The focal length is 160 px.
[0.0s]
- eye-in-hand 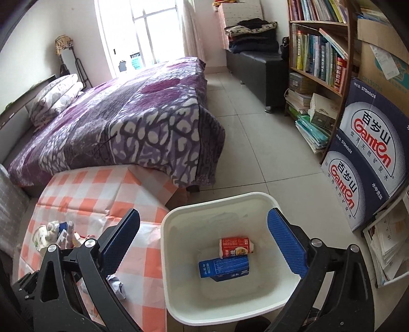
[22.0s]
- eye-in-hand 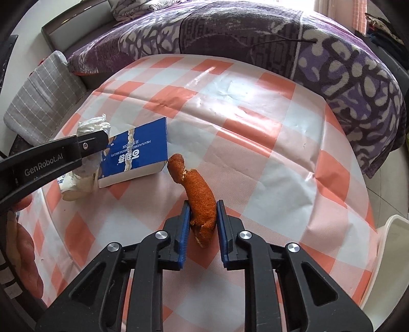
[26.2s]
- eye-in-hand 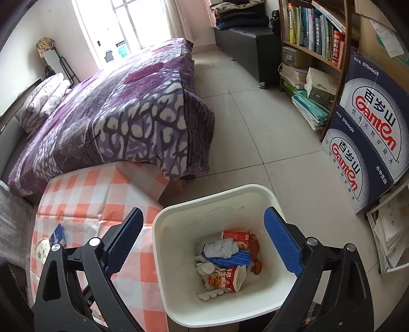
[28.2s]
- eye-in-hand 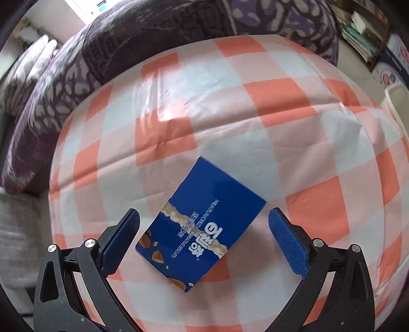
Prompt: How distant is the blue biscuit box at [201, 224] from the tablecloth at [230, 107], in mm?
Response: 98 mm

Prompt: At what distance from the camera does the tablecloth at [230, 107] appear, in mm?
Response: 130 mm

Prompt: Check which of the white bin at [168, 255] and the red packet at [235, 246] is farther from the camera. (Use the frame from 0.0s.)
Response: The red packet

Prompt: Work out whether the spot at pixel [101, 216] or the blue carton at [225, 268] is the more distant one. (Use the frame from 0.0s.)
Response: The blue carton at [225, 268]

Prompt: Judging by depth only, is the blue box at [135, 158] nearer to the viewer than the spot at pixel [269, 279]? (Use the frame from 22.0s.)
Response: No

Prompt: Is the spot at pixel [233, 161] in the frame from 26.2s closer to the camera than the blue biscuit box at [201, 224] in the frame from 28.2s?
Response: No

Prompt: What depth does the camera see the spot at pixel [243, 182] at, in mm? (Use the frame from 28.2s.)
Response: 117 mm

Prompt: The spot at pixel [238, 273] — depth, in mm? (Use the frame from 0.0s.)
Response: 379 mm

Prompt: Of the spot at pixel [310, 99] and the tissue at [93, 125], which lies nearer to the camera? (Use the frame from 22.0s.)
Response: The tissue at [93, 125]

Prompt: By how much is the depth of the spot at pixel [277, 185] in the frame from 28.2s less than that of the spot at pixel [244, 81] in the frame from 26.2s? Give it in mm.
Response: 931 mm

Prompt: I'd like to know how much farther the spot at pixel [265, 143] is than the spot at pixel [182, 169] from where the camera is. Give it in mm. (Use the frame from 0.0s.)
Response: 378 mm

